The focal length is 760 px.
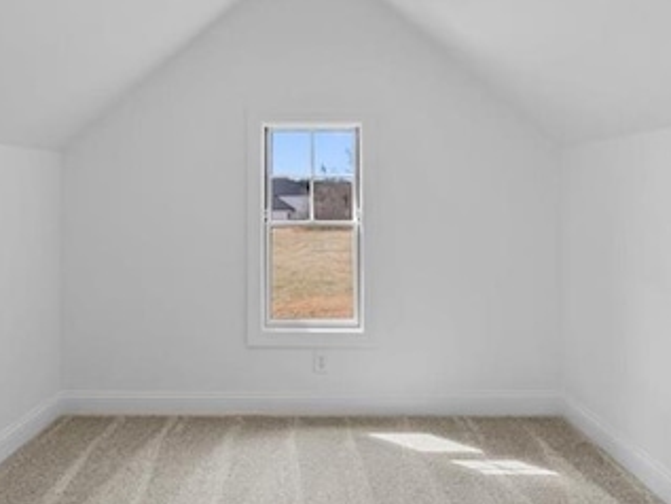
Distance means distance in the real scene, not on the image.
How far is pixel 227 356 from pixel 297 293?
57cm

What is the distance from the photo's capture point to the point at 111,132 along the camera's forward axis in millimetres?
4429

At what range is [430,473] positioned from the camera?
354 cm

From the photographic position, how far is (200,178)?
446cm

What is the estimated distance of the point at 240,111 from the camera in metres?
4.46

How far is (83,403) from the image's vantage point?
4.46 metres

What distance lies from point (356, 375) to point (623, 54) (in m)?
2.47

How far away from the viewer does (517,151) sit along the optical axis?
4.50 m

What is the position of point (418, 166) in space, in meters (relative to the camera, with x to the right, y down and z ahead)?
(0.48, -0.51, 4.49)

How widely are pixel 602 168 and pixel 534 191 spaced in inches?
27.0

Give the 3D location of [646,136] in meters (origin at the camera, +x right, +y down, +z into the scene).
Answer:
(1.35, -0.50, 3.33)

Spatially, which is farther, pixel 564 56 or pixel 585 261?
pixel 585 261

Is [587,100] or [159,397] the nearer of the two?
[587,100]

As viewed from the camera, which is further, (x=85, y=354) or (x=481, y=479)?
(x=85, y=354)

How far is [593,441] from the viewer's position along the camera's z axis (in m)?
4.01

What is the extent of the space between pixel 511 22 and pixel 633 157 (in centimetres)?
86

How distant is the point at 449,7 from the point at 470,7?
0.24m

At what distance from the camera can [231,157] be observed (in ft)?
14.6

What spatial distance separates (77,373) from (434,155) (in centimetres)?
248

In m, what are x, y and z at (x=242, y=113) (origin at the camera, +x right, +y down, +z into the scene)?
(-0.55, -0.82, 4.46)

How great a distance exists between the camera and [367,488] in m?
3.35
